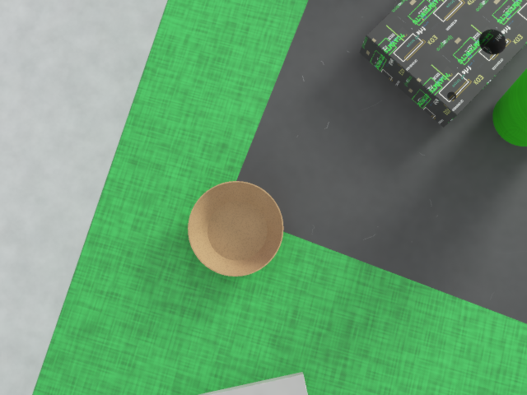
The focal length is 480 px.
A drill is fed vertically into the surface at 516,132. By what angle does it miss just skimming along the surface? ~7°
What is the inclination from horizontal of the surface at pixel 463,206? ~0°
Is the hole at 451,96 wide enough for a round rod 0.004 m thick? yes
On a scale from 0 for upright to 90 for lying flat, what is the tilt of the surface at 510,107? ~7°
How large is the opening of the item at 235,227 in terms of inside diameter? ~0.084 m
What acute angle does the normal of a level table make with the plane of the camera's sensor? ~80°
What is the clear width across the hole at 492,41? ~0.025 m
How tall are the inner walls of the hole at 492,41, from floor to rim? ~0.028 m
